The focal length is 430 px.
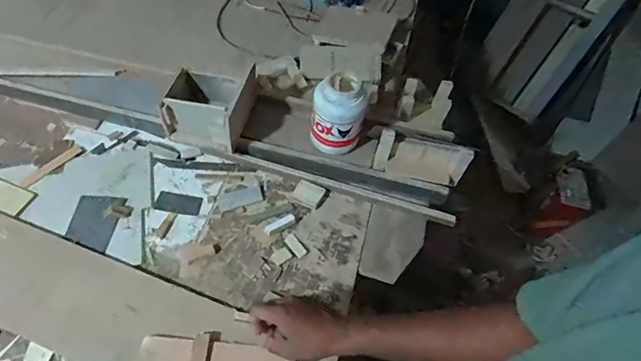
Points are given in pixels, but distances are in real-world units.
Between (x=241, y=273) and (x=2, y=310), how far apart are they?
0.389 meters

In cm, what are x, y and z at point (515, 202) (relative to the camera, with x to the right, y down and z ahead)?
(75.2, 8.4, 177.2)

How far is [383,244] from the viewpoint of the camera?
80.7 cm

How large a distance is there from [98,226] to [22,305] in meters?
0.171

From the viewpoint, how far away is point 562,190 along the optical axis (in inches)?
64.98

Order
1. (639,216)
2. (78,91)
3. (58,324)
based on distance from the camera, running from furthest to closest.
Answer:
(639,216)
(78,91)
(58,324)

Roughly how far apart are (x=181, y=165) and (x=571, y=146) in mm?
1969

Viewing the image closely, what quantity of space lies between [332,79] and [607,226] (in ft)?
4.818

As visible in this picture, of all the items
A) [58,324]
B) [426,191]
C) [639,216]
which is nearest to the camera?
[58,324]

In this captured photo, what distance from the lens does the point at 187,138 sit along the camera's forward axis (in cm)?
81.6

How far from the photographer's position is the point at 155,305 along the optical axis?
2.255 feet

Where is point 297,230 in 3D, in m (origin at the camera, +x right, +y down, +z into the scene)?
(-0.044, 0.090, 0.801)

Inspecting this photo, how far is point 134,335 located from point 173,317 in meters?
0.062

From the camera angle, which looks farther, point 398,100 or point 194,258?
point 398,100

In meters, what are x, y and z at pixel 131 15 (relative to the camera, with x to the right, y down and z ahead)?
(-0.744, -0.649, 1.621)

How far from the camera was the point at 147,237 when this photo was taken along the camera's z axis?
0.771 m

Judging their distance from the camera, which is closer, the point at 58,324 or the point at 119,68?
the point at 58,324

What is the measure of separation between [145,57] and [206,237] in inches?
50.27

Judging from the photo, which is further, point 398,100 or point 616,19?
point 616,19

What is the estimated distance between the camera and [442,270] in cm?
134.6

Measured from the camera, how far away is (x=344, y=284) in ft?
2.454

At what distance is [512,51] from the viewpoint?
6.322 ft

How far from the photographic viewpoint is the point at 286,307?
580 millimetres
